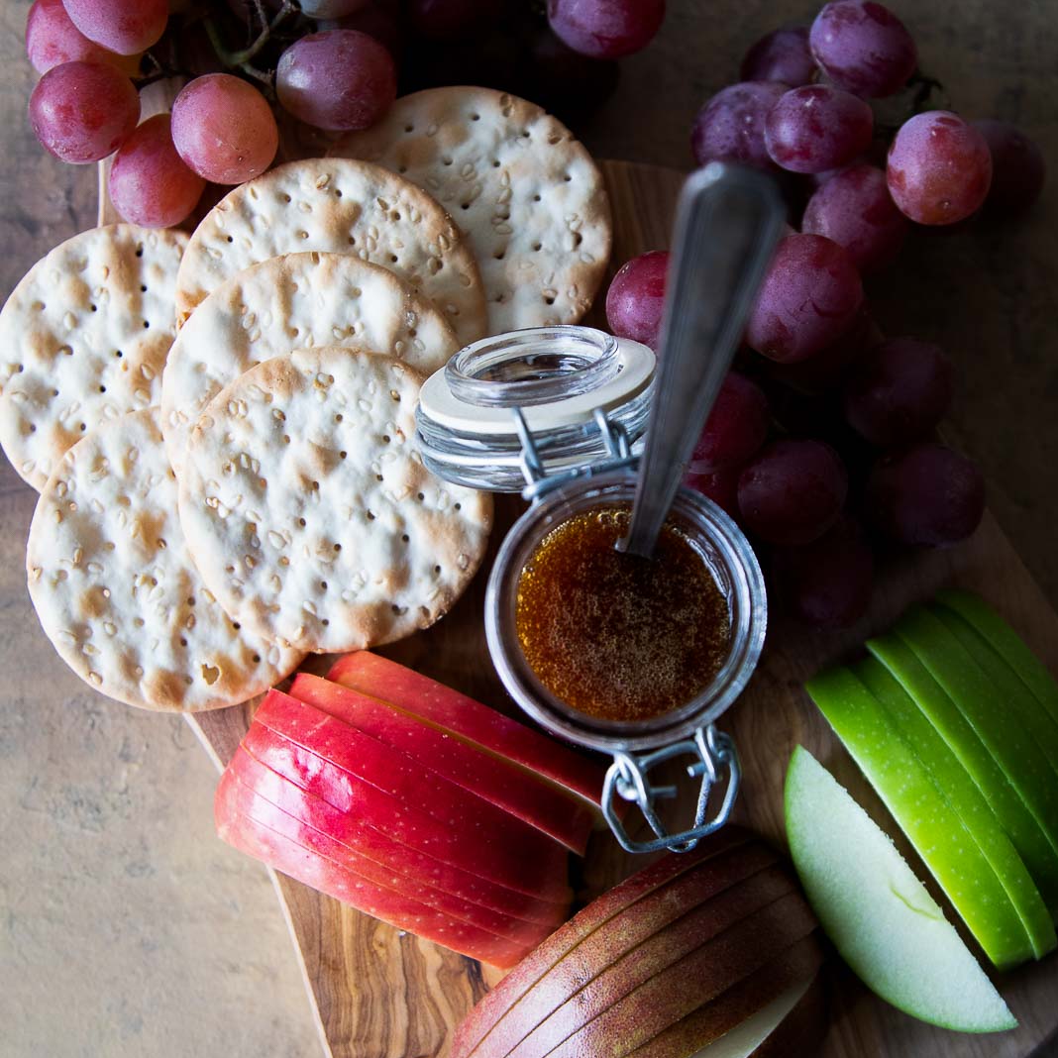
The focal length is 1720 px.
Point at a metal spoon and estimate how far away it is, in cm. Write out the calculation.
Location: (702, 326)
Edges: (638, 554), (742, 168)
Apparent span = sqrt((742 - 638)^2 + (554 - 168)^2) = 400 px
Real span ≈ 5.8 cm
Depth = focal length * real span / apparent span = 1720 * 5.8 / 400 = 24.9 cm
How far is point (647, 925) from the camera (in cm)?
36.7
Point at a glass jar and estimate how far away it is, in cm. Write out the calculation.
Location: (568, 474)
Edges: (506, 335), (706, 834)
Apparent span = sqrt((706 - 506)^2 + (834 - 335)^2) = 538 px
Real span ≈ 10.6 cm
Depth = focal length * real span / apparent span = 1720 * 10.6 / 538 = 33.9 cm
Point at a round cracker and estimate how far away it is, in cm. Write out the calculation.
Location: (327, 502)
Edges: (234, 384), (419, 627)
Apparent span = sqrt((419 - 234)^2 + (627 - 384)^2) = 305 px
Real span ≈ 7.0 cm
Depth = focal length * real span / apparent span = 1720 * 7.0 / 305 = 39.5 cm
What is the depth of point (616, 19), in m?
0.397
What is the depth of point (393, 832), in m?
0.365
